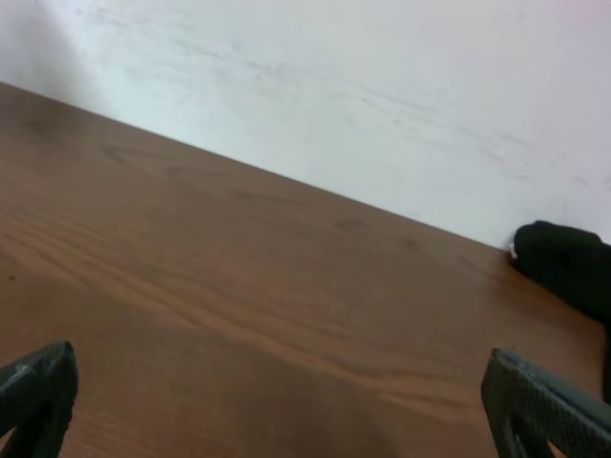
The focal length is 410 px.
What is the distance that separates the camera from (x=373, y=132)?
578mm

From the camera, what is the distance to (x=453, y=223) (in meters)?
0.62

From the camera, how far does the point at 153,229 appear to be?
0.42 meters

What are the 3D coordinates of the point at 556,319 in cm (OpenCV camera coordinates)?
(29.3, 10.7, 49.9)

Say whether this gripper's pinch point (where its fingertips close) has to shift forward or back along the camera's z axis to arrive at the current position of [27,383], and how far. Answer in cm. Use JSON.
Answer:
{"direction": "back", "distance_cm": 2.0}

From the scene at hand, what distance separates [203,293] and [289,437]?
0.14 meters

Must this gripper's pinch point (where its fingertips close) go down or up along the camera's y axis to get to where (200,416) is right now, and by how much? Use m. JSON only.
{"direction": "down", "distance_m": 0.086}

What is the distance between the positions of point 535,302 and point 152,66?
603mm

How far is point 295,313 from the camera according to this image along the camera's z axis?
0.37 m

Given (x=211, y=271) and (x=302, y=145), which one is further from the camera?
(x=302, y=145)

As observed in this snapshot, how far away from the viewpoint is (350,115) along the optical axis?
1.877 ft

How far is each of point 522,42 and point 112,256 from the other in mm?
519

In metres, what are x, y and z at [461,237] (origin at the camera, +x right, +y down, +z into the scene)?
(0.230, 0.012, 0.625)

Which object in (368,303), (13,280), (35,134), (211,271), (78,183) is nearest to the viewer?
(13,280)

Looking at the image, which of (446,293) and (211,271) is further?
(446,293)

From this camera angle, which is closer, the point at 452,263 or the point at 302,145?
the point at 452,263

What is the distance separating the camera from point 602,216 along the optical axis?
0.58m

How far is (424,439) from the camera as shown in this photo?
0.30 m

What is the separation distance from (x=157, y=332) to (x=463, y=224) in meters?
0.47

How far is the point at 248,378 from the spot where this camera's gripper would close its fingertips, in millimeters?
219

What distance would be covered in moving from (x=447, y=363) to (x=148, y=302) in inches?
10.47

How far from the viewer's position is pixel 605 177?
558 millimetres

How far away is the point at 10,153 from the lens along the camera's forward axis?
461 mm

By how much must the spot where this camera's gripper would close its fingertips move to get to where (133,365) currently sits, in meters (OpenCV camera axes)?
(-0.112, 0.060, 0.182)

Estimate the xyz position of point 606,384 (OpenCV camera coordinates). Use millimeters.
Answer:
(291, 151, 416)

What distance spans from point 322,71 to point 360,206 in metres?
0.20

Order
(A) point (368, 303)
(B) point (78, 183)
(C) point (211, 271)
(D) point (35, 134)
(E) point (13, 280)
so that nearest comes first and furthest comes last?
(E) point (13, 280), (C) point (211, 271), (A) point (368, 303), (B) point (78, 183), (D) point (35, 134)
